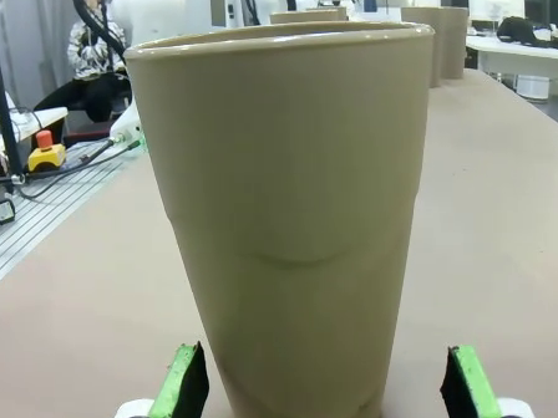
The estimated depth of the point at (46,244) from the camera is 37 centimetres.
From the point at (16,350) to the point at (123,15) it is 81 centimetres.
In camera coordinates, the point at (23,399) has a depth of 20 centimetres.
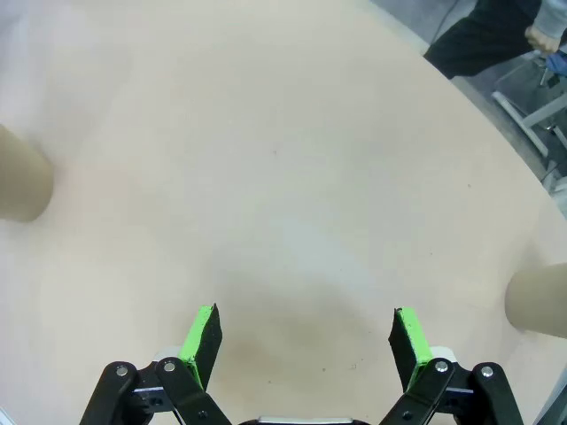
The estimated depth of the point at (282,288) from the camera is 25 centimetres.
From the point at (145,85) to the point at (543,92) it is 216 centimetres.
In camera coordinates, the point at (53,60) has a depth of 26 centimetres.
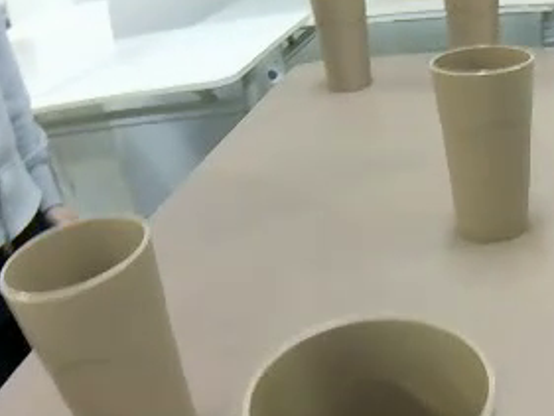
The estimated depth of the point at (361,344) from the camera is 27 centimetres.
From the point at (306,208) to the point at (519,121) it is 26 centimetres.
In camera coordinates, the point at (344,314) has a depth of 56 centimetres.
